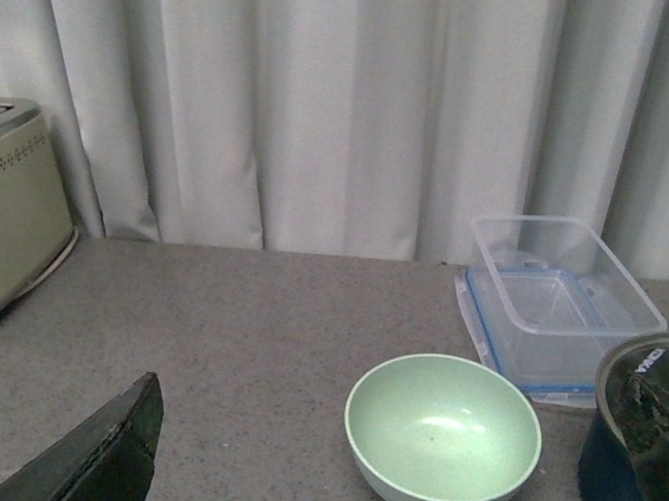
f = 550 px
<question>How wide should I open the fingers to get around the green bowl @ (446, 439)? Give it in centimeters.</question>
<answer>around 13.2cm</answer>
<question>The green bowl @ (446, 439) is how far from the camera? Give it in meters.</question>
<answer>around 0.431m</answer>
